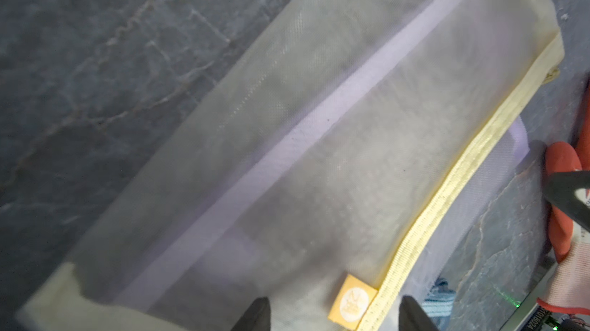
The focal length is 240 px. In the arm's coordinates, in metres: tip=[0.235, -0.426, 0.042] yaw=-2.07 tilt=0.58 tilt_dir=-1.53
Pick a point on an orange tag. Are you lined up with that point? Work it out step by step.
Orange tag: pixel (352, 303)
Going straight down, the gripper lands at: (305, 279)
Gap right in the image: about 0.027 m
Gap up in the image: about -0.020 m
Image right, in the arm's axes = (cos(yaw), sin(yaw)) = (cos(-2.07), sin(-2.07)) = (-0.479, -0.878)
Image up, in the arm's axes = (-sin(yaw), cos(yaw)) = (0.878, -0.479)
Move = gap right * image right + gap up * image up = 0.027 * (-0.479, -0.878) + (-0.020) * (0.878, -0.479) = (-0.030, -0.014) m
Target = tip + move = (0.235, -0.426) + (-0.030, -0.014) = (0.205, -0.440) m
Length of the move = sqrt((-0.030)^2 + (-0.014)^2) = 0.033 m
Lined up (within 0.02 m)? 0.033 >= 0.02, so no
